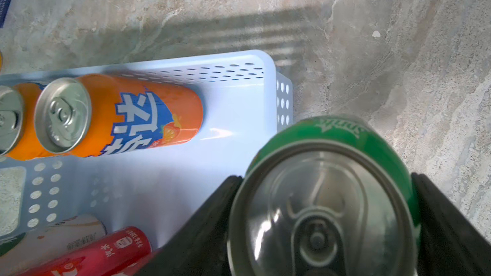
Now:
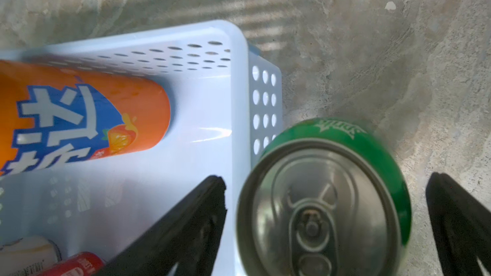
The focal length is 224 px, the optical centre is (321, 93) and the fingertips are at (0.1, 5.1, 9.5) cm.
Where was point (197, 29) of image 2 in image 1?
[240, 55]
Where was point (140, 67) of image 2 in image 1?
[185, 78]
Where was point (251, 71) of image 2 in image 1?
[276, 85]
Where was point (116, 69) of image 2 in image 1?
[166, 80]
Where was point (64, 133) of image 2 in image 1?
[139, 127]
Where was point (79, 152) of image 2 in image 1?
[144, 142]
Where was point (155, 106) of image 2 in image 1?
[192, 108]
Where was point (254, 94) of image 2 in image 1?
[277, 101]
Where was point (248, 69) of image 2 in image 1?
[274, 86]
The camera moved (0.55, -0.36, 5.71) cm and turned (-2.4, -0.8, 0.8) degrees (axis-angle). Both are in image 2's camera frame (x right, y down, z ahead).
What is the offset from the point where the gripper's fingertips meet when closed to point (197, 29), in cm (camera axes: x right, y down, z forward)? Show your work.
Match in image 1: (240, 55)
Lens distortion: small
With the camera's turn undone = (240, 55) rotated by (2.4, 0.8, -0.8) degrees = (242, 47)
Shift in x = 242 - 197 = 45 px
Pixels from centre = 242 - 321 = -79 px
Depth = (focal length * move right - pixels from centre * move ahead) / shift = (224 * 0.55 - (-79) * 5.71) / 45 = (123.2 - (-451.09)) / 45 = 574.29 / 45 = 12.8 cm
Right of the camera ≈ -7.1 cm
Down from the camera ≈ -3.4 cm
Offset = (right, down, depth) - fingertips = (-7.1, -3.4, 12.8) - (0.1, 5.1, 9.5) = (-7.2, -8.5, 3.3) cm
Between the fingers? no
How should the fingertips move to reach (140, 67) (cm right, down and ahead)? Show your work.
Match in image 1: (185, 78)
Lens distortion: small
With the camera's turn undone = (185, 78) rotated by (2.4, 0.8, -0.8) degrees = (189, 71)
Shift in x = 189 - 140 = 49 px
Pixels from centre = 189 - 321 = -132 px
Depth = (focal length * move right - pixels from centre * move ahead) / shift = (224 * 0.55 - (-132) * 5.71) / 49 = (123.2 - (-753.72)) / 49 = 876.92 / 49 = 17.9 cm
Right of the camera = (x - centre x) * depth / focal length = (140 - 321) * 17.9 / 224 = -14.5 cm
Down from the camera = (y - centre y) * depth / focal length = (67 - 93) * 17.9 / 224 = -2.1 cm
Offset = (right, down, depth) - fingertips = (-14.5, -2.1, 17.9) - (0.1, 5.1, 9.5) = (-14.6, -7.2, 8.4) cm
Between the fingers? no
